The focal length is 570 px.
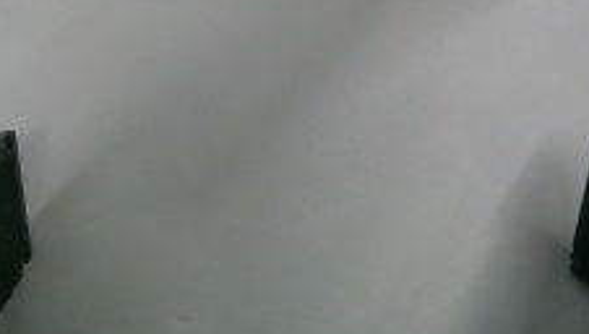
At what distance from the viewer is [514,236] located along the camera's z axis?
0.105 m

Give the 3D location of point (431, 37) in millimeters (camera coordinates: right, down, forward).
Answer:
(28, -27, 118)

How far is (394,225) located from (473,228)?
0.046 feet

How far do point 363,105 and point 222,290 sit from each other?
0.145 ft

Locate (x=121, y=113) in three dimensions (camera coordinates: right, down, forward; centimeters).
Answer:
(-3.4, -1.0, 10.7)

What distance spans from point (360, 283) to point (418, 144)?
0.094 ft

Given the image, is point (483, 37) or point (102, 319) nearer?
point (102, 319)

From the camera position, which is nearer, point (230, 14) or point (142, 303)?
point (142, 303)

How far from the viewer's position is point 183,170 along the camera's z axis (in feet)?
0.342

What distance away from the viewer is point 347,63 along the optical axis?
0.376 feet

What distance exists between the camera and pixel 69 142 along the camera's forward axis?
0.342ft

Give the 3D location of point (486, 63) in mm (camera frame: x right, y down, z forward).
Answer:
(39, -21, 117)

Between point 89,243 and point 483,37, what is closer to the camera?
point 89,243

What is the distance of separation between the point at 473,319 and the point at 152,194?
5.9 centimetres

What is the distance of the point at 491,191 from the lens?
108mm

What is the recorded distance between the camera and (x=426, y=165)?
10.9 centimetres

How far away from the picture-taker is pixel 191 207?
102 millimetres

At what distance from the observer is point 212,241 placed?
0.100m

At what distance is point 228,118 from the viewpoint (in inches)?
4.27

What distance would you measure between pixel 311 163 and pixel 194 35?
1.43 inches

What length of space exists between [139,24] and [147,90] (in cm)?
1.6
